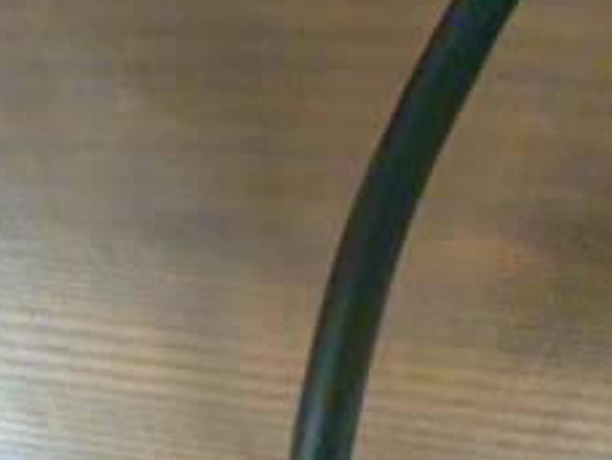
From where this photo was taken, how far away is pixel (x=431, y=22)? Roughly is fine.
about 12 cm
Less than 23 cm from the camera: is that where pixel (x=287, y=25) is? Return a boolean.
true
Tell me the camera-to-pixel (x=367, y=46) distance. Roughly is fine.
about 12 cm
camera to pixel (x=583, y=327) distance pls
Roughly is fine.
about 12 cm
